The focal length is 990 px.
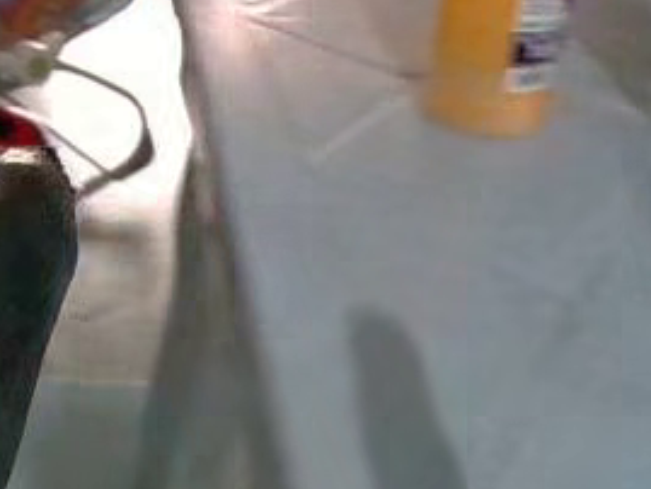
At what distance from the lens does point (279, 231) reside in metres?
0.32

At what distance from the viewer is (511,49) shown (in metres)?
0.37

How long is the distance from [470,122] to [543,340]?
0.14 m

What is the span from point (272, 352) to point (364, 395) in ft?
0.09

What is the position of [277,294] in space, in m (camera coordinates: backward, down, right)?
(-0.284, 0.014, -0.014)

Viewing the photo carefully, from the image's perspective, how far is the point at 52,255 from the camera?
0.10 metres

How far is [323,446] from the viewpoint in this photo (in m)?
0.23

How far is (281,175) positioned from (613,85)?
0.20 m

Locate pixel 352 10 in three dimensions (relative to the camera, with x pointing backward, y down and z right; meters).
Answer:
(-0.518, -0.125, 0.014)

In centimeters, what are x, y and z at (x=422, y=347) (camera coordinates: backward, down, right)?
(-26.9, 2.7, 2.6)

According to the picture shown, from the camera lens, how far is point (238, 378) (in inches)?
11.12

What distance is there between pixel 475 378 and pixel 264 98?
18.5 centimetres

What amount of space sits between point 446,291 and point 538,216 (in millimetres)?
65

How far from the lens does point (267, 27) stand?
1.580 ft

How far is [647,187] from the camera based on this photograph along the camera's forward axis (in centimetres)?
36.9

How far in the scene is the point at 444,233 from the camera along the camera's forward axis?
324mm

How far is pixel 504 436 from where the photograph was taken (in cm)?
24.2

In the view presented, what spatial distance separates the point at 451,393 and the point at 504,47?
6.61 inches
